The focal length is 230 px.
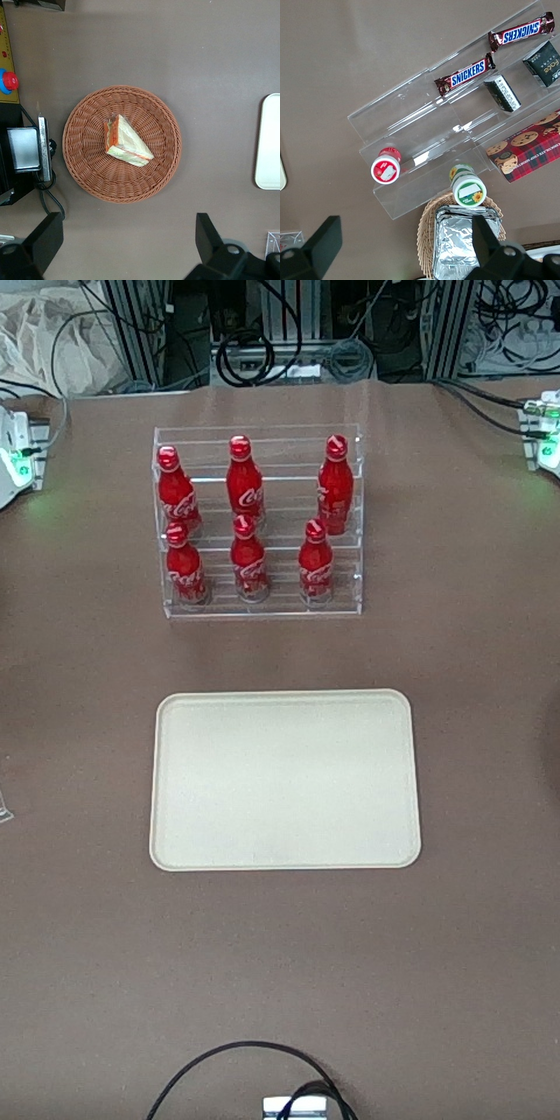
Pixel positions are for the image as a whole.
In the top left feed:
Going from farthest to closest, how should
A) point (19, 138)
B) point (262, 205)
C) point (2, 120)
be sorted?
point (262, 205), point (19, 138), point (2, 120)

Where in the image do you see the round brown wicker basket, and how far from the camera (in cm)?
[89,168], 60.2 cm

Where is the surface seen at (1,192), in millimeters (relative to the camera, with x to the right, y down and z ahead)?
(-301, 114, 499)

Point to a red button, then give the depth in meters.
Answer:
(6, 80), 0.513 meters

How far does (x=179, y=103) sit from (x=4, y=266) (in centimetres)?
54.8

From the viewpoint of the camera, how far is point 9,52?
0.557 metres

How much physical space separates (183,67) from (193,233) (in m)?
0.462

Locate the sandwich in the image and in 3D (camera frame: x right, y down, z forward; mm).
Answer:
(126, 140), at (-30, 1, 502)

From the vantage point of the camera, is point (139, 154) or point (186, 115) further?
point (186, 115)

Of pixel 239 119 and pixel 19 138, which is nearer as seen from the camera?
pixel 19 138

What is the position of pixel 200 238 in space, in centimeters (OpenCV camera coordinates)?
(3.6, 5.8, 13.1)

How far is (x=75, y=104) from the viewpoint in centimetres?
59.9

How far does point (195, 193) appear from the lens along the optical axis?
2.063 feet

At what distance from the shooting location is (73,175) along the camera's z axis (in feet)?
1.866

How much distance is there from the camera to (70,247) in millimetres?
654

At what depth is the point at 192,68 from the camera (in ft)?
1.921

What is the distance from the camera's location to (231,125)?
60.3cm

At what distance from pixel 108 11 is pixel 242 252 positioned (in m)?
0.614

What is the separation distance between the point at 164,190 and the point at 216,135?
0.209 metres

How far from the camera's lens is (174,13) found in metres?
0.569
